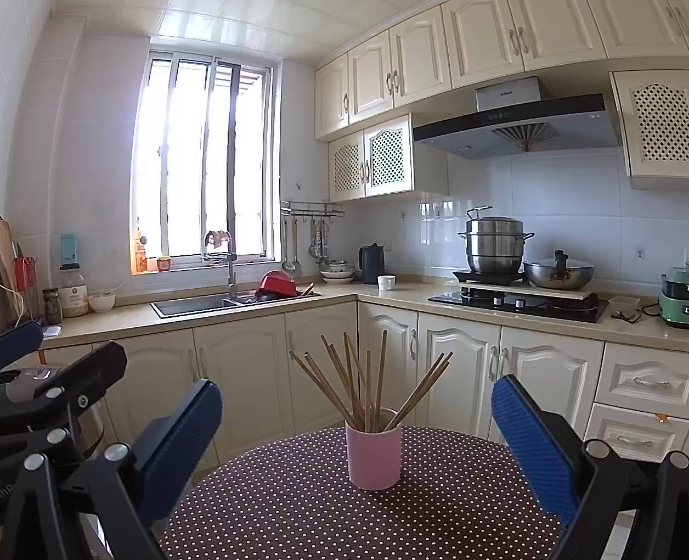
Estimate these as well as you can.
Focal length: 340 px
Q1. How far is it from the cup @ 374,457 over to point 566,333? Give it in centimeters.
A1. 96 centimeters

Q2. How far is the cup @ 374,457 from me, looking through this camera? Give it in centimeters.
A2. 47 centimeters

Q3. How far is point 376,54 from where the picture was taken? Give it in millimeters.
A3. 1775 millimeters

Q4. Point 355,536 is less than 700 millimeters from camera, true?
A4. yes

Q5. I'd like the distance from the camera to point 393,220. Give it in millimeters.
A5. 2433 millimeters

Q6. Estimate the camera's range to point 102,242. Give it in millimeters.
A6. 1536 millimeters

